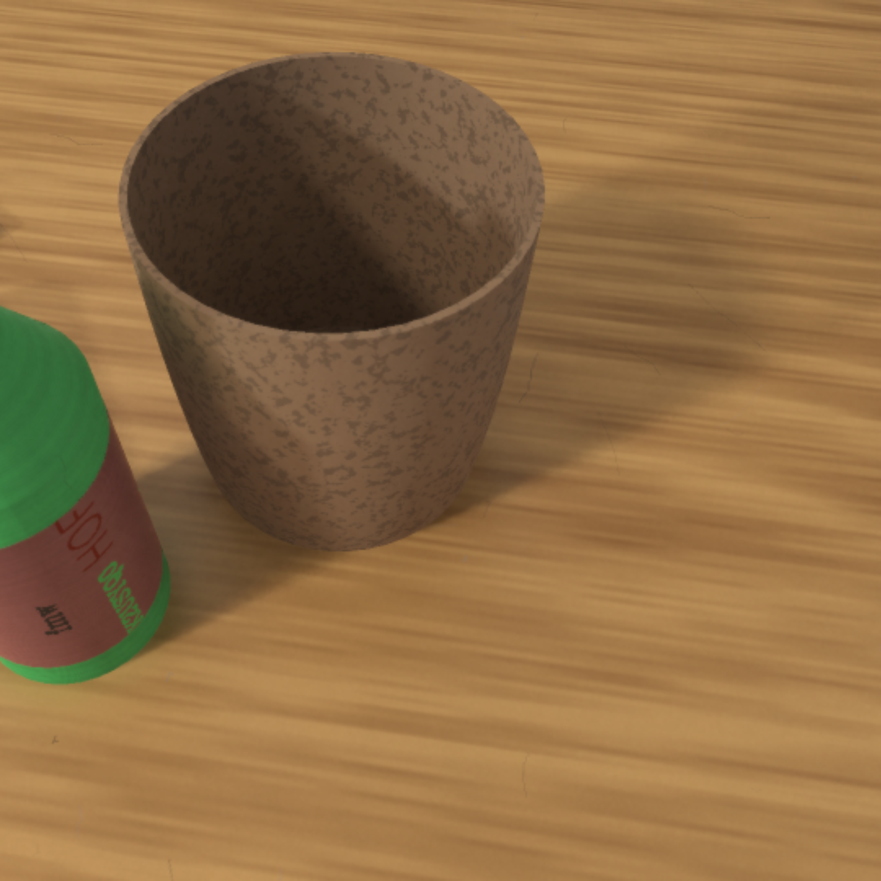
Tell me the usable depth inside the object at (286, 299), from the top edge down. 12 centimetres
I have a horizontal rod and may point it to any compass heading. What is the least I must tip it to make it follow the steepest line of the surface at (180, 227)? 89°
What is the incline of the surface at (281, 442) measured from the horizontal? 89°
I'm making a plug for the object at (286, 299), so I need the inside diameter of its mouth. 11 centimetres
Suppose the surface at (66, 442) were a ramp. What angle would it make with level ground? 59°
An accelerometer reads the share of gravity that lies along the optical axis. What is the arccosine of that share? 34°
